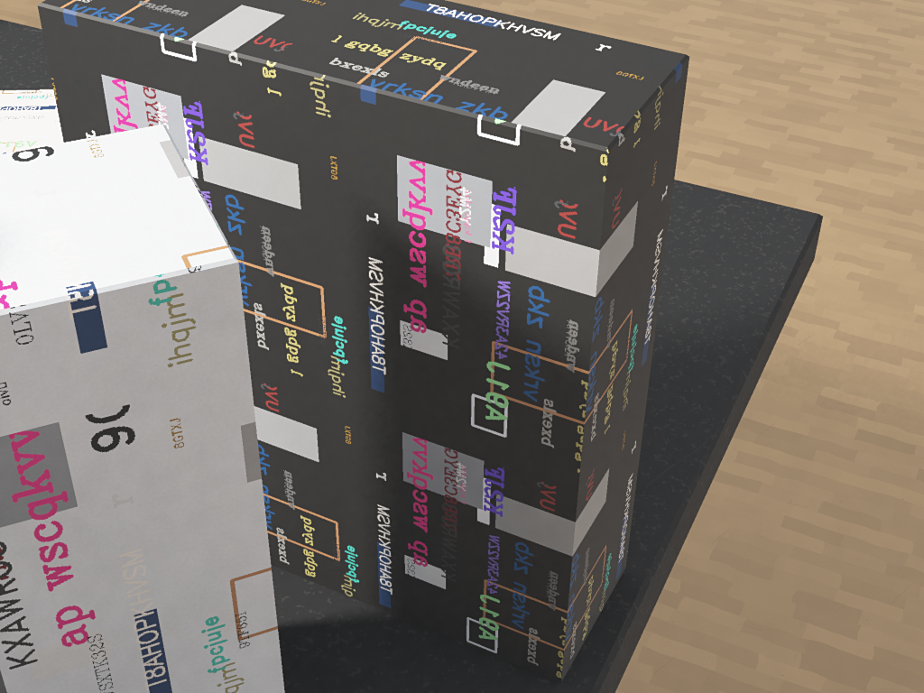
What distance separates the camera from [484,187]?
349mm

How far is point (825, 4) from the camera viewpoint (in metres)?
2.398

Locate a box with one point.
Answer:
(420, 281)

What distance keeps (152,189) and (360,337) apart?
0.098m

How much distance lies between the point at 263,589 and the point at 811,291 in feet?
4.749

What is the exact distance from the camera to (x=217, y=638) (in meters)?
0.365

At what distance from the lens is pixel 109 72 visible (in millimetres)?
388

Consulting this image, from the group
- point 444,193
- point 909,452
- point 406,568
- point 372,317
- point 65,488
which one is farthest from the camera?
point 909,452

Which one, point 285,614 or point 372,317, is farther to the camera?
point 285,614

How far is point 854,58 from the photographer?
2.232m

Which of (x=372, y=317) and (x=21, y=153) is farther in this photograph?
(x=372, y=317)

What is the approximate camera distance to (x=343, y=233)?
14.99 inches

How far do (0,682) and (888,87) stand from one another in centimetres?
196.1

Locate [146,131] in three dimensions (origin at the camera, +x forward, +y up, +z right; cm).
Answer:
(34.1, 5.4, -7.9)

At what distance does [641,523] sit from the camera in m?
0.507

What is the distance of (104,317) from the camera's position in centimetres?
29.2

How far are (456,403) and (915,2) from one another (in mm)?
2251

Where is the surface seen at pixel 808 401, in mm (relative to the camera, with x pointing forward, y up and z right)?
(1546, -63, 392)
